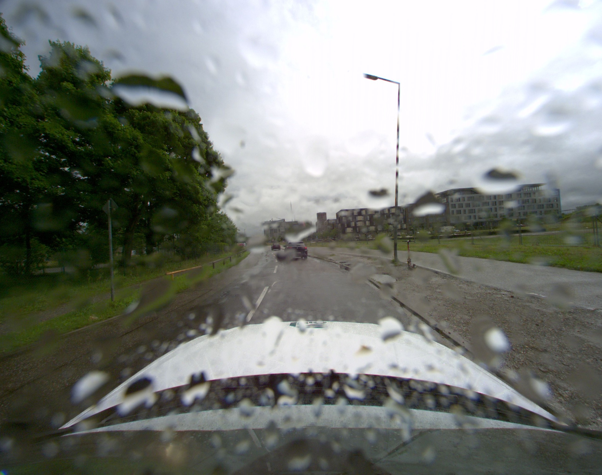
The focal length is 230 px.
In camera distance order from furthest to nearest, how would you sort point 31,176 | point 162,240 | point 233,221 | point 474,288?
point 233,221 > point 162,240 > point 31,176 > point 474,288

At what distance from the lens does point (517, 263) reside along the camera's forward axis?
317 inches

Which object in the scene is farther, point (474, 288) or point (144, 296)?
point (144, 296)

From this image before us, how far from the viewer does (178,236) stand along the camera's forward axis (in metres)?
29.4

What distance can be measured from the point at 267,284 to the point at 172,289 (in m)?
3.49

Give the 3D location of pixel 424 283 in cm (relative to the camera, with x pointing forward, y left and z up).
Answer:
(685, -362, -142)

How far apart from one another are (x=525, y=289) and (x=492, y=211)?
187 feet

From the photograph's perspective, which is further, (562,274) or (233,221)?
(233,221)

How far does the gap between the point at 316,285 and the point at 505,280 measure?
5.23m

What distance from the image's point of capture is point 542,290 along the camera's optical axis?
15.6 ft

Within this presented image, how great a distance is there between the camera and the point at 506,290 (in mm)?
5180

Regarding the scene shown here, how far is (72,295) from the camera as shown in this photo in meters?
7.74

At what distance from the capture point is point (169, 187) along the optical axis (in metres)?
13.4

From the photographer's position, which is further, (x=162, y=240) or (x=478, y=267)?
(x=162, y=240)

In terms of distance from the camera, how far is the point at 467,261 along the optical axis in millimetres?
9545

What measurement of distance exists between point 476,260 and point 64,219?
26515 mm

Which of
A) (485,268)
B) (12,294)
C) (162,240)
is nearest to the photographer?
(485,268)

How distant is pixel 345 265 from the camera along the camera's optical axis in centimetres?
1286

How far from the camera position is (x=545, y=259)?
25.4 ft

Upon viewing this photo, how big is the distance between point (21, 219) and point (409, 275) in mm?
27030

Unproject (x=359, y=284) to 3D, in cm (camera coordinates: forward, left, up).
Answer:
(746, -181, -157)

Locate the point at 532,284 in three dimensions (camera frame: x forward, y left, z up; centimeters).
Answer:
(536, -541, -114)

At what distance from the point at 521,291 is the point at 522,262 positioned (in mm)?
4329
